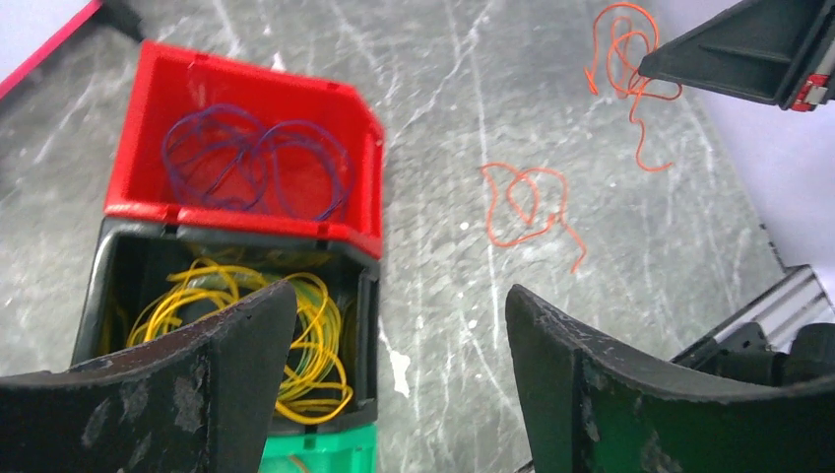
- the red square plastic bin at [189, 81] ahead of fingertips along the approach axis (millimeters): 186
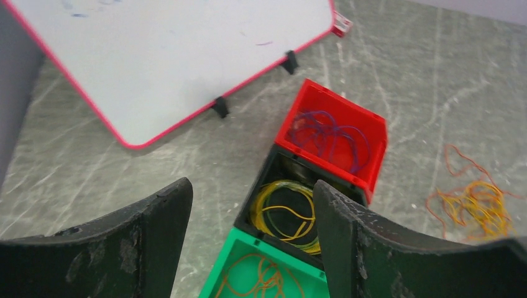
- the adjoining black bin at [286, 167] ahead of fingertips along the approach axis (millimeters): 149
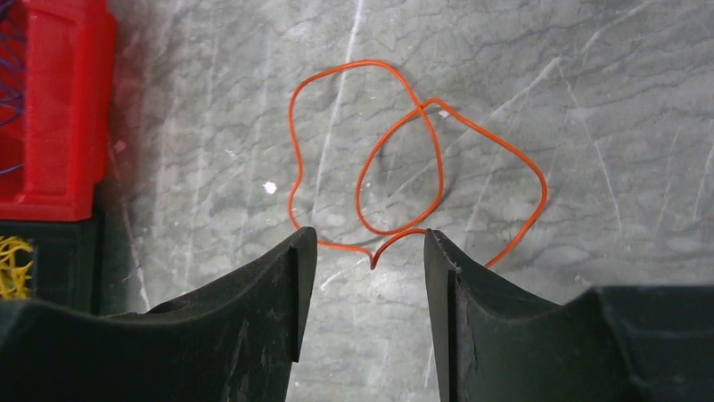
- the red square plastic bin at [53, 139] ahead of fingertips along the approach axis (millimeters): 63
